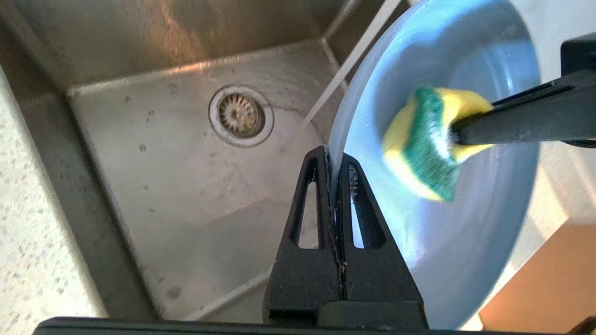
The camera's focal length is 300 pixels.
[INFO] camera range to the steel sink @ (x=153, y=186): 0.452m
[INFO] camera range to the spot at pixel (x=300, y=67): 0.608m
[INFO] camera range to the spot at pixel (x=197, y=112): 0.506m
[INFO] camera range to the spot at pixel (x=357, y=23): 0.567m
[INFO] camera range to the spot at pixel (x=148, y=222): 0.437m
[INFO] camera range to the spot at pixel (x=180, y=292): 0.432m
